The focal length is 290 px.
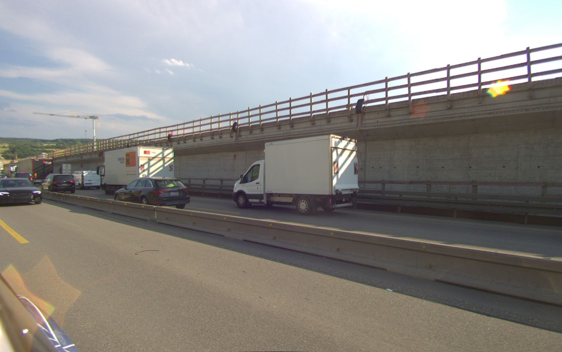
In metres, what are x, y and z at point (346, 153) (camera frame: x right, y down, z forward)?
(2.47, -0.73, 10.36)

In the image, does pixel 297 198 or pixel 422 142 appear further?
pixel 422 142

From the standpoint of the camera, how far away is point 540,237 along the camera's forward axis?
7152mm

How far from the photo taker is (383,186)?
15.8 m

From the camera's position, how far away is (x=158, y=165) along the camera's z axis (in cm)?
2012

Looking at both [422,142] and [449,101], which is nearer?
[449,101]

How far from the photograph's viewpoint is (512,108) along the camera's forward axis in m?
11.4

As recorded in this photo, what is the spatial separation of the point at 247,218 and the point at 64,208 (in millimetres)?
10360

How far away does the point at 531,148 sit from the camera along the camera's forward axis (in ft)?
38.8

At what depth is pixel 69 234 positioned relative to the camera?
7719mm

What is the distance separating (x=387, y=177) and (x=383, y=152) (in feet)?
4.34

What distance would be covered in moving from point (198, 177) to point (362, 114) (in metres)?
17.2

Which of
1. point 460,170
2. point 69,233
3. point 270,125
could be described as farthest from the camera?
point 270,125

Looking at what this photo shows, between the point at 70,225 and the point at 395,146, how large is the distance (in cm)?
1447

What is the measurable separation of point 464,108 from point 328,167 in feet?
22.9

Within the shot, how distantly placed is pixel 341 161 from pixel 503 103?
7.30 meters

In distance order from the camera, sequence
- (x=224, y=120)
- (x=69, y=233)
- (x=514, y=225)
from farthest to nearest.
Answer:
1. (x=224, y=120)
2. (x=514, y=225)
3. (x=69, y=233)

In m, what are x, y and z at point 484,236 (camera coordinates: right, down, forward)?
(5.01, 1.43, 7.04)

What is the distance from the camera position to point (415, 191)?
43.8 ft

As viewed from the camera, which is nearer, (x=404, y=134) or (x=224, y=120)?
(x=404, y=134)

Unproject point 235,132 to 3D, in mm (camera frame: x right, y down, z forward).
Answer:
(-3107, -3146, 22199)

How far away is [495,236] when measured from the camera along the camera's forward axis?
708cm

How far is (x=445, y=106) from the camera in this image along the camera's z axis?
12.9m
